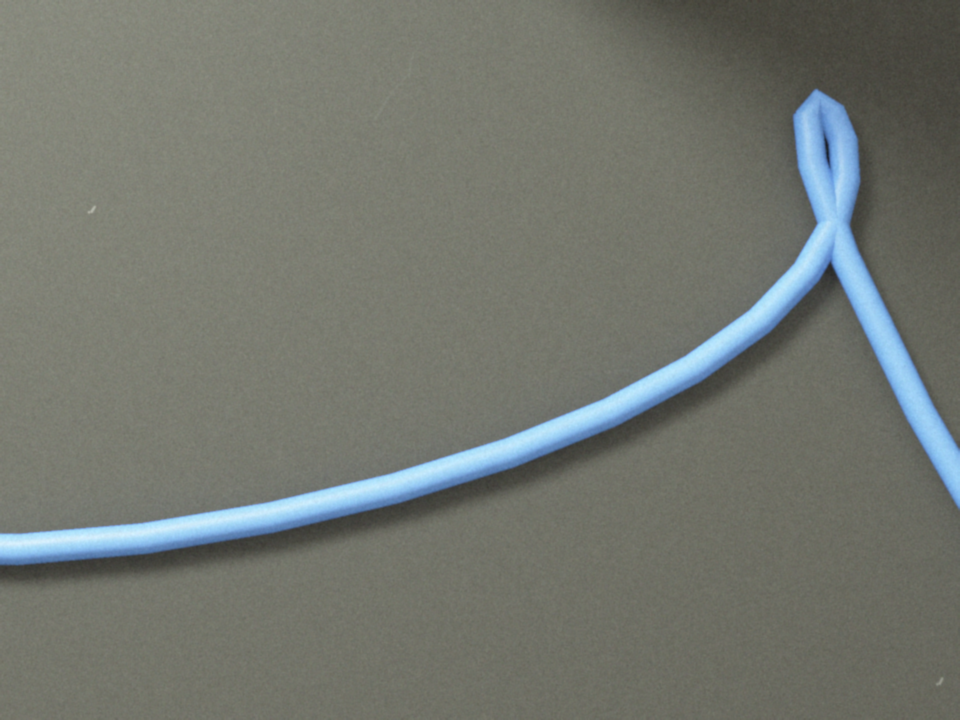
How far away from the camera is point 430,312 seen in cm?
33.5

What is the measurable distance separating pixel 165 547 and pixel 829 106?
0.150m

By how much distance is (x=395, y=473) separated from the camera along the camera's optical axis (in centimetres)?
32.5

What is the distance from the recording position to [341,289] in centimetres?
33.5

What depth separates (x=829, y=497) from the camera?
33.3 centimetres

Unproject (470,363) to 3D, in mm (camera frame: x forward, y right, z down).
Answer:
(334, -2, 1)

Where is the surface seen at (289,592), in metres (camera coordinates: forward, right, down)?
(0.323, -0.034, 0.042)

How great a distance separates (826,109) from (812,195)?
1.7 cm

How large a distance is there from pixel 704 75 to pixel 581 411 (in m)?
0.073

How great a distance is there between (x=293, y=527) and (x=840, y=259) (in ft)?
0.375

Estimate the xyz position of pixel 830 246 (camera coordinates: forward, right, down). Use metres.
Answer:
(0.338, 0.066, -0.021)

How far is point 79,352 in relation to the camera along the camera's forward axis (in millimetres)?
329

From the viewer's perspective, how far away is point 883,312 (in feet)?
1.103

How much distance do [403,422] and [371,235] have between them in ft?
0.119

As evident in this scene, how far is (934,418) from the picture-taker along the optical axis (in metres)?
0.333

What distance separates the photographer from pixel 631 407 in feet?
1.080

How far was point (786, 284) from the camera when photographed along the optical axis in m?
0.336

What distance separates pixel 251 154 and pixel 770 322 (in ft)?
0.338
